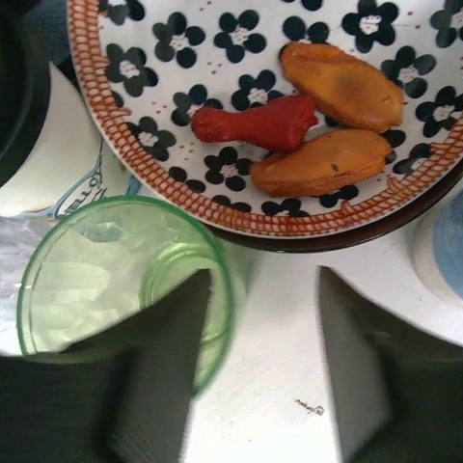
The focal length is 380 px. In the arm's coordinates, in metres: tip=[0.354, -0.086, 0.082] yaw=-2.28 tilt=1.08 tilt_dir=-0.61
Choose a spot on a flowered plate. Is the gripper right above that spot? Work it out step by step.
Flowered plate: pixel (157, 60)
Spot straight below the gripper: (274, 288)
Gap right in the picture ≈ -0.053 m
Gap up in the picture ≈ 0.114 m
Picture right, in the arm's axes = (cos(yaw), sin(yaw)) = (cos(-2.28), sin(-2.28)) = (-0.651, -0.759)
Picture up, in the arm's axes = (-sin(yaw), cos(yaw)) = (0.759, -0.651)
Move = gap right × picture right + gap up × picture up = -0.053 × (-0.651, -0.759) + 0.114 × (0.759, -0.651) = (0.121, -0.034) m
New position = tip + move = (0.354, -0.086) + (0.121, -0.034) = (0.475, -0.120) m
Distance to move = √(0.121² + (-0.034)²) = 0.126 m
Lined up (within 0.02 m)? 0.126 ≥ 0.02, so no
